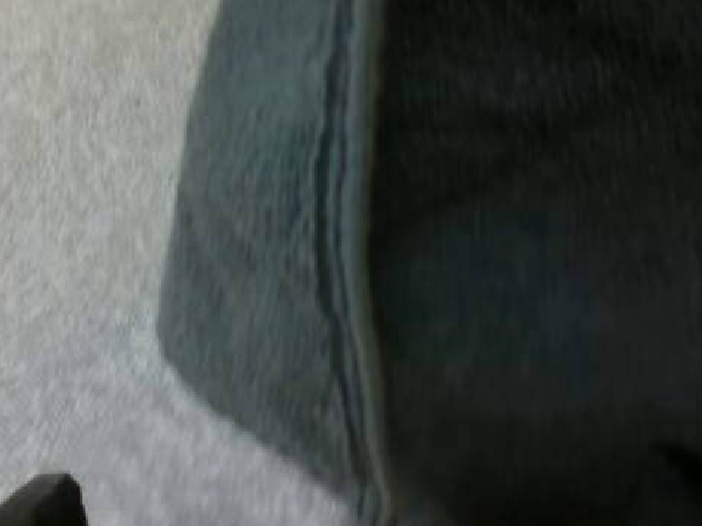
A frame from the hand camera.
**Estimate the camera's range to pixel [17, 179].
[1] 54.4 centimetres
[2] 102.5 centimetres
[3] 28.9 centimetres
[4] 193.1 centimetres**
3

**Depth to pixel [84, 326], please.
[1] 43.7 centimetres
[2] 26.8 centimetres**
2

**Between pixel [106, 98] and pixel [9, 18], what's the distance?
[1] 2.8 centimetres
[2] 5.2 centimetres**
2

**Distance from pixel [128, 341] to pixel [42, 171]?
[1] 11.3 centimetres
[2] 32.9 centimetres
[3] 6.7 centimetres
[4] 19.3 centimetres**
3

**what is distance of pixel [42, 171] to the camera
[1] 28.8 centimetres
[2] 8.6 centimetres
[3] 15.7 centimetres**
1

